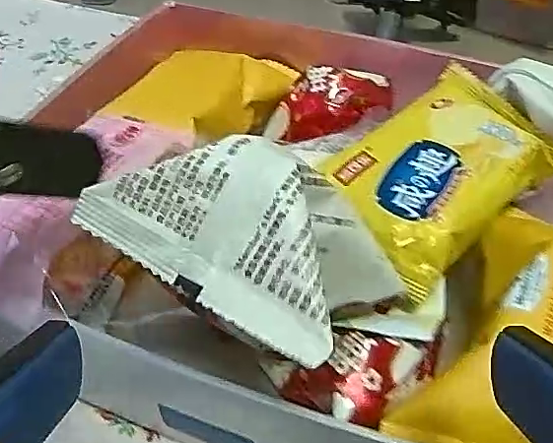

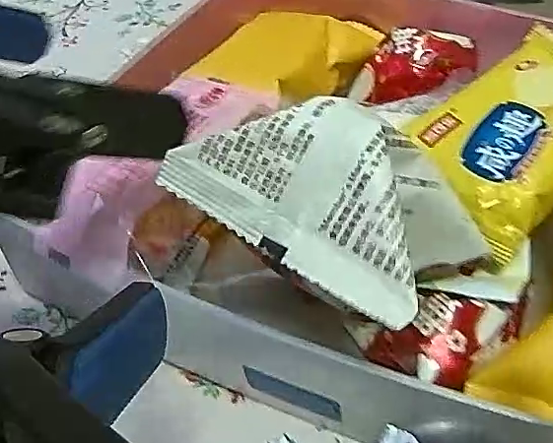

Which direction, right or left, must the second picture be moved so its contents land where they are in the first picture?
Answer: left
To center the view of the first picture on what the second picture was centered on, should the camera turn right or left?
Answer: left
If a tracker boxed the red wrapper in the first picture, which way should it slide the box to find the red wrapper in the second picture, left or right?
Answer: right
